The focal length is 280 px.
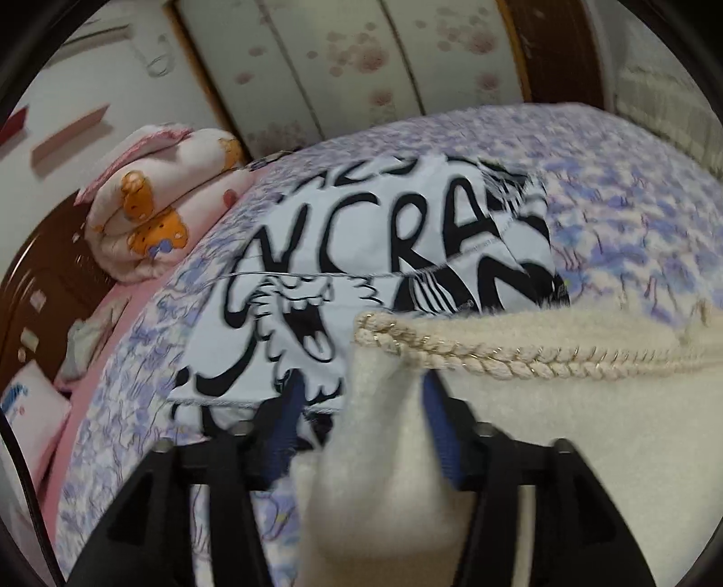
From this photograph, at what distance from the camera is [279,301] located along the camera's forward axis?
193 mm

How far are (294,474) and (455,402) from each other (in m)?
0.121

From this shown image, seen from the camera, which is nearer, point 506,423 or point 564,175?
point 506,423

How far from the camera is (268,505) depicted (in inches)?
6.90

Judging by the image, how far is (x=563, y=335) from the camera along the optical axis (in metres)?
0.104

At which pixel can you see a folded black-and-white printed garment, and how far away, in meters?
[383, 261], 0.210 meters

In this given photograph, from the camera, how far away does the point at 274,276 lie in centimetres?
20.9

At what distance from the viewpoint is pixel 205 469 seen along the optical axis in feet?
0.200

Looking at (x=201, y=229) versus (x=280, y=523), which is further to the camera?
(x=201, y=229)

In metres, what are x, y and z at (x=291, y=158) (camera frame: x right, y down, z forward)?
(-0.301, -0.648, 1.072)

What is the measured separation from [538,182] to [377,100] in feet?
5.657

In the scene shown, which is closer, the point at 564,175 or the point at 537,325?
the point at 537,325

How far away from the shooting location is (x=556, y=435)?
8.4cm

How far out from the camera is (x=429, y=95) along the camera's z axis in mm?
1327

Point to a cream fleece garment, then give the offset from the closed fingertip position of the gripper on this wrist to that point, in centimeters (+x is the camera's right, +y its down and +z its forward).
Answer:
(564,428), offset (8.5, 1.6, -4.7)

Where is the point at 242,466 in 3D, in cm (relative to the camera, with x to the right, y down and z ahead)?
(-3.2, 4.3, 6.1)

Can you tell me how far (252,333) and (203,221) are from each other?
0.817 m

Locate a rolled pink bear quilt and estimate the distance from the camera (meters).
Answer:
[153,203], 0.614 meters

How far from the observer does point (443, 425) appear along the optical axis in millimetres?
86

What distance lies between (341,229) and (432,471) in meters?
0.190
